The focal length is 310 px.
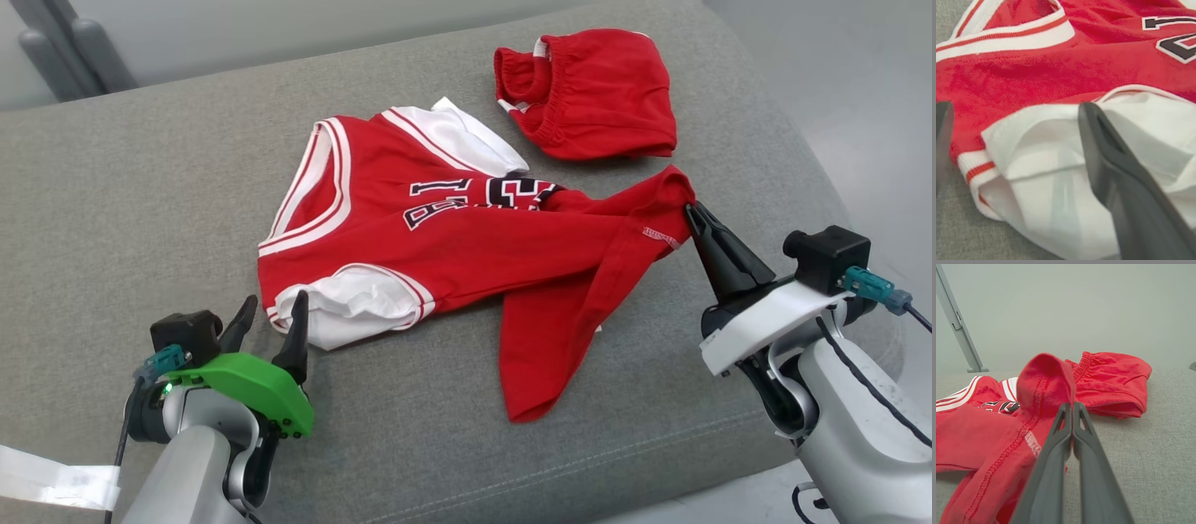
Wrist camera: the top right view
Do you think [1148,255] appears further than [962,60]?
No

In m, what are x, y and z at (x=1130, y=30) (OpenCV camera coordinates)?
(0.041, -0.064, 0.207)

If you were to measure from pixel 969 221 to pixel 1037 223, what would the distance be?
0.029 metres

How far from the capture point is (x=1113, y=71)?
172mm

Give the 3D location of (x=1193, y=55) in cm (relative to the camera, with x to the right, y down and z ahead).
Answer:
(7.0, -4.2, 18.4)

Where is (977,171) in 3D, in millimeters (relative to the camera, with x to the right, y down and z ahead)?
(-34, 16, 117)

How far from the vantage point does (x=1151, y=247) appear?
68 millimetres

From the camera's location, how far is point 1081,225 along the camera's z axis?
122mm

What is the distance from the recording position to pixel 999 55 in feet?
0.487

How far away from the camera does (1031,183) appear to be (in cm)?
11.7

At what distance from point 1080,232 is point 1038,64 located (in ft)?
0.268

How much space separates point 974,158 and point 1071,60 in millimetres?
76

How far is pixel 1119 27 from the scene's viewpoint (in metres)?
0.208

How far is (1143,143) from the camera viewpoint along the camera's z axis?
0.124m

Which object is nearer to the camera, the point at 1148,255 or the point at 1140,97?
the point at 1148,255

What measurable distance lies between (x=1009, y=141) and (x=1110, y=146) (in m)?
0.040

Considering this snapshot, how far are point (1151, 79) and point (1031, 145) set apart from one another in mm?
85

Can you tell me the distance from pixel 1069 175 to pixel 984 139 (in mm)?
35

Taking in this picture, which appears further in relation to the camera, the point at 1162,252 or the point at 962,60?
the point at 962,60

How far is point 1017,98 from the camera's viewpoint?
15.3cm

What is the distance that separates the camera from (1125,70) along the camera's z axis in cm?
17.3
